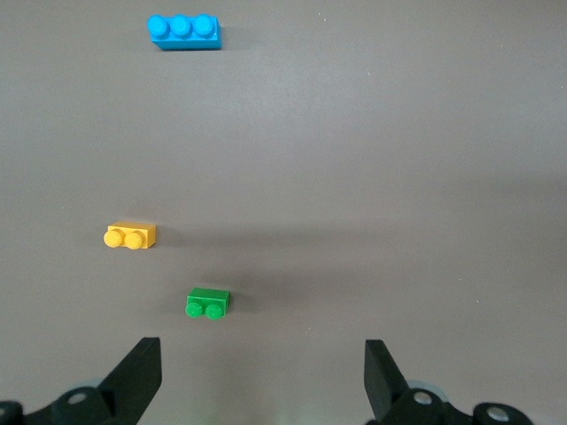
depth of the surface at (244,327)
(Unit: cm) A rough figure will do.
Roughly 61 centimetres.
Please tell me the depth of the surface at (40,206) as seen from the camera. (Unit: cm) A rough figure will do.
Roughly 57 centimetres.
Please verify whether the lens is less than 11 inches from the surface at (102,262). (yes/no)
No.
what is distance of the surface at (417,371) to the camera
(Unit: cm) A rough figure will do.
Roughly 62 centimetres.
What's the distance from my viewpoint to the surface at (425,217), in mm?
Roughly 572 millimetres.
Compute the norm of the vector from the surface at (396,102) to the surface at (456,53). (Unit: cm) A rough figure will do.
Roughly 11 centimetres.
